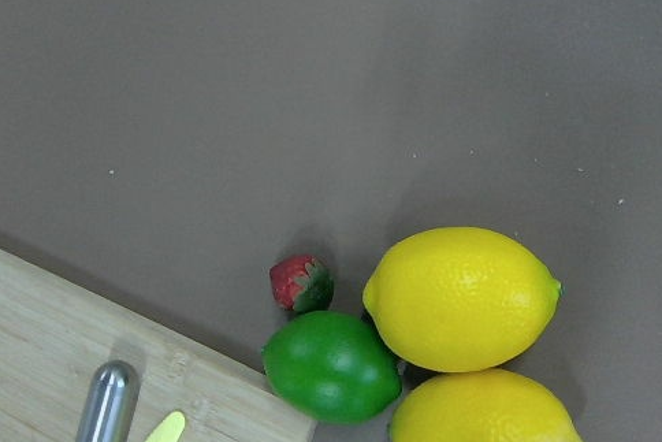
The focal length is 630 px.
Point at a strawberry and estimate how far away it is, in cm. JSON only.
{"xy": [301, 282], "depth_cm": 33.1}
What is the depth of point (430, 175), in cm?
34.4
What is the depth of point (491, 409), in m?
0.279
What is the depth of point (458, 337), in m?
0.279
